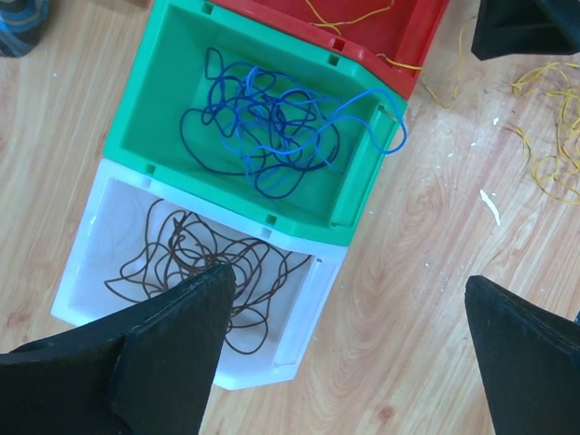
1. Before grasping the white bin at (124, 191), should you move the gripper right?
No.
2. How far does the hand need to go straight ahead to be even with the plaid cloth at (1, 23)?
23.1 centimeters.
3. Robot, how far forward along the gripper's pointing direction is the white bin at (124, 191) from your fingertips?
12.1 centimeters.
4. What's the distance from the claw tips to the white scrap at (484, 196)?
23.0 centimeters.
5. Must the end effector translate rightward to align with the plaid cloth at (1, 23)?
No.
